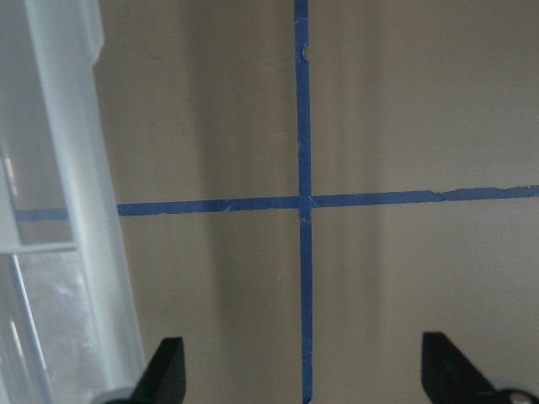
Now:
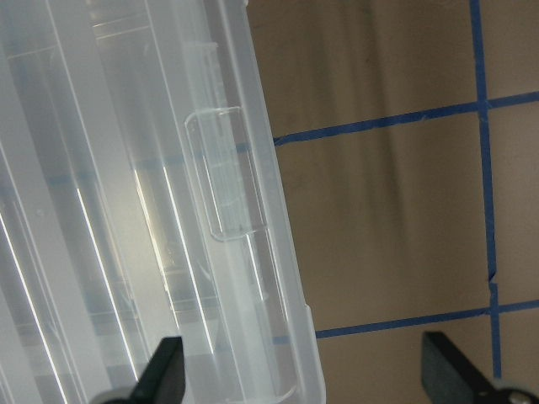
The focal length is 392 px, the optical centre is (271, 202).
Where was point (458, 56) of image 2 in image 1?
[277, 137]
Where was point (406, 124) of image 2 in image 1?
[206, 213]
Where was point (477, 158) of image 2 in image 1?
[295, 266]
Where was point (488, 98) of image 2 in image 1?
[313, 193]
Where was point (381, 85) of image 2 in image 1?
[173, 160]
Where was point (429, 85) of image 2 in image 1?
[237, 168]
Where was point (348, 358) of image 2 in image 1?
out of view
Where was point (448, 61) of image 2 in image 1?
[264, 141]
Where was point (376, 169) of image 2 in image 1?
[164, 265]
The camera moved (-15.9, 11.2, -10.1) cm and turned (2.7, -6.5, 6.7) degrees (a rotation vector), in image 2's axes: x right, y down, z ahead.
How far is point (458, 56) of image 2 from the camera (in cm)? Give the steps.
Match in image 1: (277, 137)
Lens distortion: small
Without the rotation = (277, 137) rotated by (-2.7, 6.5, -6.7) degrees = (315, 153)
Shift in x = 315 − 458 = -143 px
Pixels from centre = 315 − 271 = 44 px
Depth = (focal length × move right − pixels from centre × move ahead) ÷ shift = (392 × (-15.9) − 44 × (-10.1)) ÷ (-143) = (-6232.8 − (-444.4)) ÷ (-143) = -5788.4 ÷ (-143) = 40.5 cm
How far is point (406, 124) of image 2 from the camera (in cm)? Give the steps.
Match in image 1: (206, 213)
Lens distortion: small
Without the rotation = (206, 213) rotated by (-2.7, 6.5, -6.7) degrees = (254, 236)
Shift in x = 254 − 406 = -152 px
Pixels from centre = 254 − 271 = -17 px
Depth = (focal length × move right − pixels from centre × move ahead) ÷ shift = (392 × (-15.9) − (-17) × (-10.1)) ÷ (-152) = (-6232.8 − 171.7) ÷ (-152) = -6404.5 ÷ (-152) = 42.1 cm
